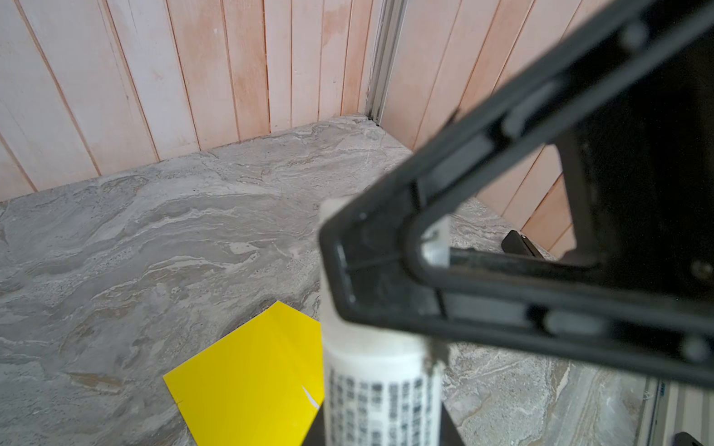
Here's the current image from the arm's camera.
> What is the distance between the point at x=222, y=340 and the point at x=20, y=62, measured point to point in mm? A rough figure will do. Say it as you would aloud.
Three hundred sixty-nine millimetres
> Tell me the distance from the viewpoint to the point at x=363, y=47. (in mm) A rough figure will do. Say it as you would aloud.
Six hundred eighty-five millimetres
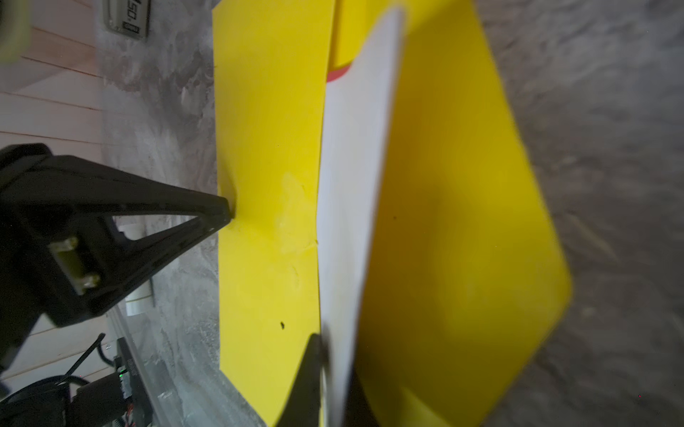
> What is the distance between the point at x=103, y=16 and the point at x=472, y=401, measured point to point in mm? A rough figure will do. Say it as you would aloud.
Three hundred seventy-two millimetres
> Tell me the distance from the viewpoint to the point at x=176, y=206. (in mm) A rough figure will do. Say it as you would aloud.
One hundred twenty-two millimetres
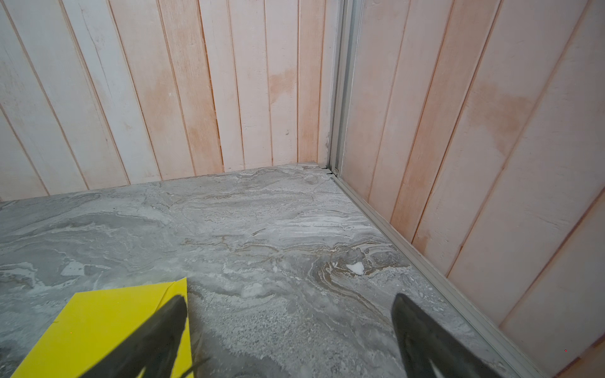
> What is the distance between the point at x=453, y=48 and the point at x=73, y=269, measured point to point in mm? A rough figure will do. Say it as you would aloud.
Five hundred forty-seven millimetres
> Tell me the distance from the viewpoint to the point at x=450, y=150. (in mm) A rough figure will do. Say it as you would aloud.
Two hundred eighty-four millimetres
